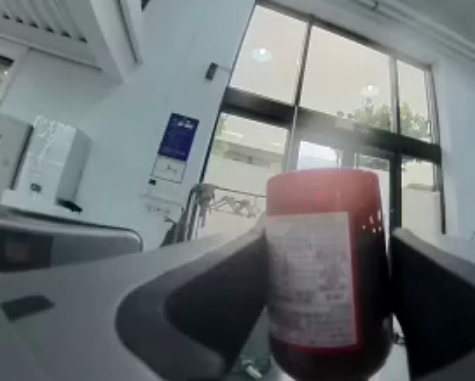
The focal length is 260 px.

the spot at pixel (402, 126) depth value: 3.49 m
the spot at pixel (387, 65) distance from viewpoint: 3.58 m
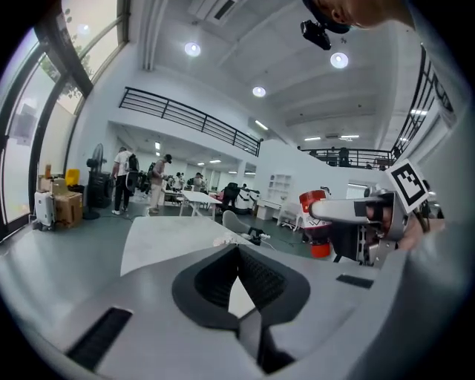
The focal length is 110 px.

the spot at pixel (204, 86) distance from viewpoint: 3.52 m
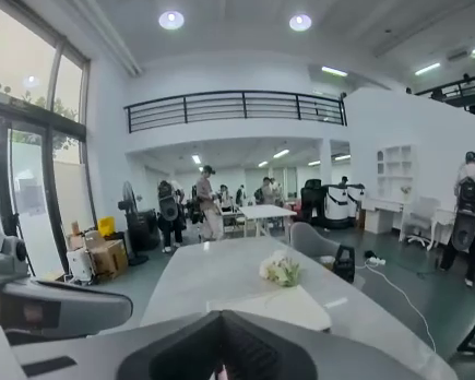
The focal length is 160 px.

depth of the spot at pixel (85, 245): 1.69 m
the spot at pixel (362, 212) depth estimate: 3.50 m
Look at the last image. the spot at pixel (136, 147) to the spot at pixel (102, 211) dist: 1.85 m
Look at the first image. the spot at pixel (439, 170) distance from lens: 3.45 m
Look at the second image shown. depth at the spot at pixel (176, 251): 0.45 m
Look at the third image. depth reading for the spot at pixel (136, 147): 3.79 m
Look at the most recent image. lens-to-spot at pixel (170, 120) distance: 4.04 m
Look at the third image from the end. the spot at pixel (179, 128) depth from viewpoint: 2.85 m
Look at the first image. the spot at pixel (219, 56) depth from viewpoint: 2.96 m
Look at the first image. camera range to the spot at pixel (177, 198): 2.80 m
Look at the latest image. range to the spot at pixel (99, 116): 2.74 m
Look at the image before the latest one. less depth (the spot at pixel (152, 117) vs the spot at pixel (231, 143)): the spot at pixel (152, 117)
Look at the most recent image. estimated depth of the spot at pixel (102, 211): 2.66 m
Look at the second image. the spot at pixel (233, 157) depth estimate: 4.70 m
